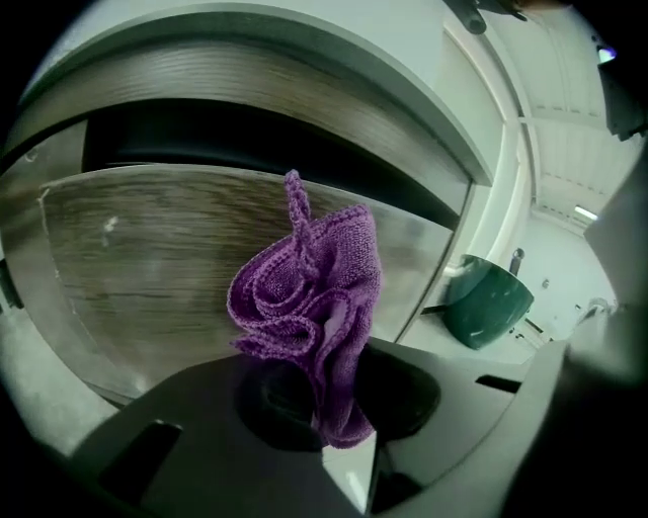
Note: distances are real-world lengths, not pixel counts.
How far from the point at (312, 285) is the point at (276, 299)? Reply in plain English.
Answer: Measured in 3D, the distance from the point at (276, 299) to the point at (312, 285) is 0.9 in.
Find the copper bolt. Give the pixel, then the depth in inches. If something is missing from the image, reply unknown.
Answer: unknown
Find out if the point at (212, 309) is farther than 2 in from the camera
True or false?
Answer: True
